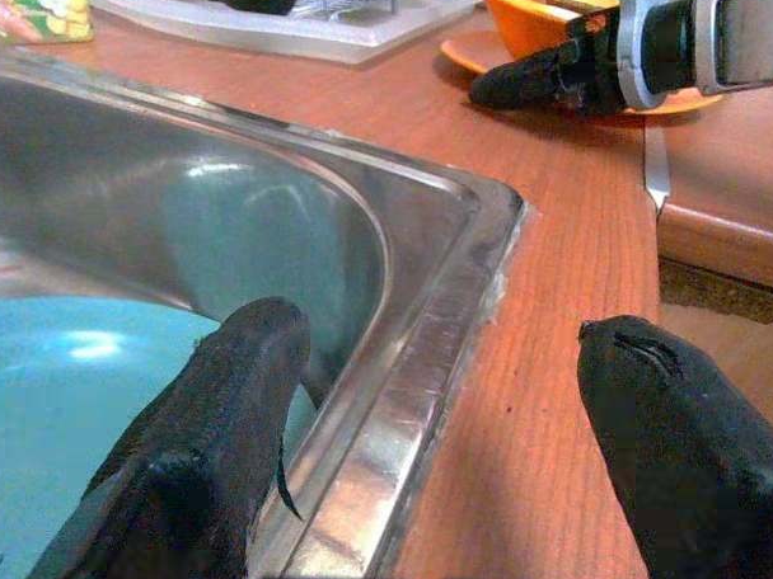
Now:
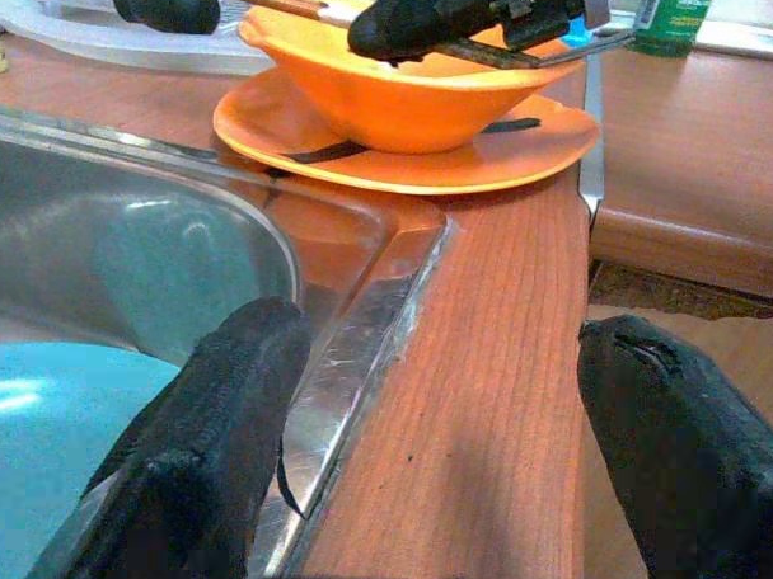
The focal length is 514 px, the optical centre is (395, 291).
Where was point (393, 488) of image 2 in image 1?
[496, 434]
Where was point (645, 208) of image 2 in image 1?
[709, 208]
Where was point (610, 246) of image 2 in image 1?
[674, 243]
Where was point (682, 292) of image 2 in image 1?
[738, 294]
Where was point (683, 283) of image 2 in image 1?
[741, 285]
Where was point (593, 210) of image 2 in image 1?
[659, 205]
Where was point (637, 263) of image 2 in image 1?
[696, 261]
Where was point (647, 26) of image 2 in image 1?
hidden
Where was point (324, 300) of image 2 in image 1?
[416, 264]
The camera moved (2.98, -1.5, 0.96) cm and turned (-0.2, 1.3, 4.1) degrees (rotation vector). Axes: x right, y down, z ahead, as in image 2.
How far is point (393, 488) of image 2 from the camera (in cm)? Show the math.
Match in image 1: (496, 434)
Lens distortion: small
With the camera's turn undone = (496, 434) rotated by (0.2, -1.3, -4.1) degrees = (494, 424)
Disparity in x = 494 - 393 = 101 px
Pixels from centre = 494 - 395 = 99 px
Depth = (focal length * move right - pixels from centre * move ahead) / disparity = (514 * 2.98 - 99 * 0.96) / 101 = (1531.72 - 95.04) / 101 = 1436.68 / 101 = 14.2 cm
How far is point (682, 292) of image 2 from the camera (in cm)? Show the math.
Match in image 1: (738, 294)
Lens distortion: small
With the camera's turn undone = (738, 294) rotated by (0.2, -1.3, -4.1) degrees = (721, 268)
Disparity in x = 721 - 682 = 39 px
Pixels from centre = 721 - 395 = 326 px
Depth = (focal length * move right - pixels from centre * move ahead) / disparity = (514 * 2.98 - 326 * 0.96) / 39 = (1531.72 - 312.96) / 39 = 1218.76 / 39 = 31.3 cm
